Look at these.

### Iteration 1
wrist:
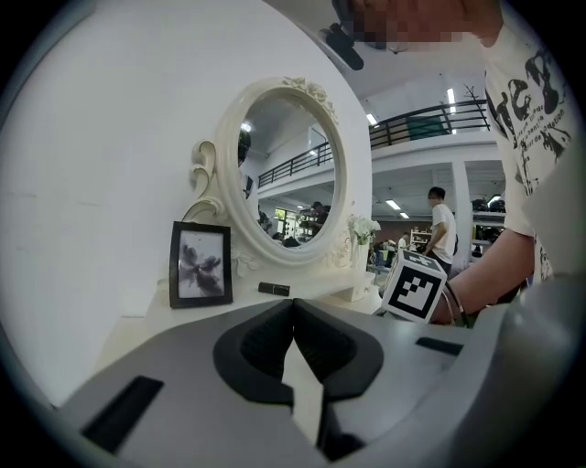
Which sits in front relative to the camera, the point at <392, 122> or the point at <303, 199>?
the point at <303, 199>
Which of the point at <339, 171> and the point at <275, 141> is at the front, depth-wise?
the point at <275, 141>
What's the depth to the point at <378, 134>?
2.533 m

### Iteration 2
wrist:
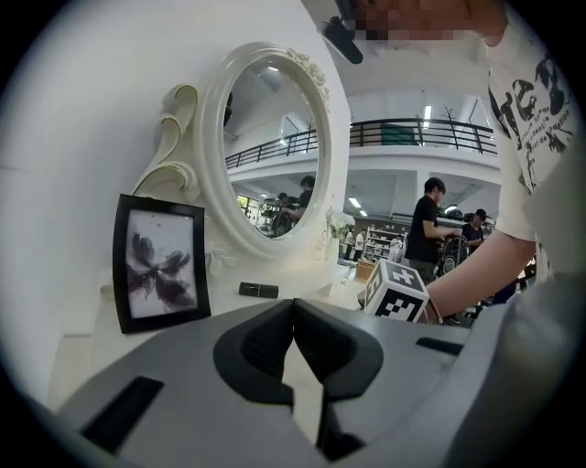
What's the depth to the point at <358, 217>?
5.066 m
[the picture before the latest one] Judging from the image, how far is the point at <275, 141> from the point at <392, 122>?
3.710 m
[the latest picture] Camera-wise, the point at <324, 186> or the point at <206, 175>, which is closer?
the point at <206, 175>

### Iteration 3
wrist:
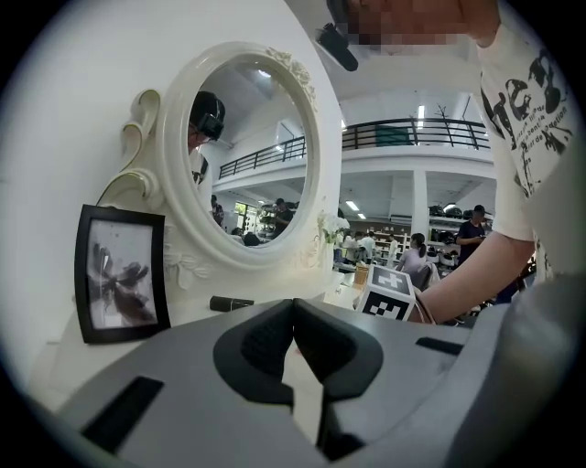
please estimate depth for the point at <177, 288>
0.182 m
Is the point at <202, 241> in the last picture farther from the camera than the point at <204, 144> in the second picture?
yes
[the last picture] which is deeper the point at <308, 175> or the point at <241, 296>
the point at <308, 175>
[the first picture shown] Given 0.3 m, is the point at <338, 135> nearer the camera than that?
no
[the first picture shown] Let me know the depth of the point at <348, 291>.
0.472 m
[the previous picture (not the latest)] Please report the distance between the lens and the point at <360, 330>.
0.059 m
